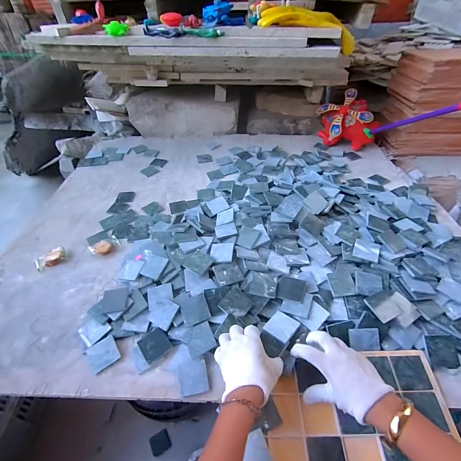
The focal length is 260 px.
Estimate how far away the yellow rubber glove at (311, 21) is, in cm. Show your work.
Opposite edges: (261, 10), (354, 42)
Physical size ~ 29.1 cm
Size in the image = sqrt((354 - 261)**2 + (42 - 10)**2) = 98 px
Depth = focal length * physical size / size in the image = 260 * 29.1 / 98 = 77.2 cm
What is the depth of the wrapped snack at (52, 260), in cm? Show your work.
Opposite edges: (35, 267), (65, 252)
Physical size ~ 8.3 cm
Size in the image = sqrt((65 - 35)**2 + (267 - 252)**2) = 34 px
Depth = focal length * physical size / size in the image = 260 * 8.3 / 34 = 63.5 cm
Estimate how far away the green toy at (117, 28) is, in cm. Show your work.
Opposite edges: (103, 29), (129, 27)
Physical size ~ 7.8 cm
Size in the image = sqrt((129 - 103)**2 + (29 - 27)**2) = 26 px
Depth = focal length * physical size / size in the image = 260 * 7.8 / 26 = 78.0 cm
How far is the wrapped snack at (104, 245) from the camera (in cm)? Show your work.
Opposite edges: (91, 253), (118, 240)
Physical size ~ 7.7 cm
Size in the image = sqrt((118 - 91)**2 + (253 - 240)**2) = 30 px
Depth = focal length * physical size / size in the image = 260 * 7.7 / 30 = 66.7 cm
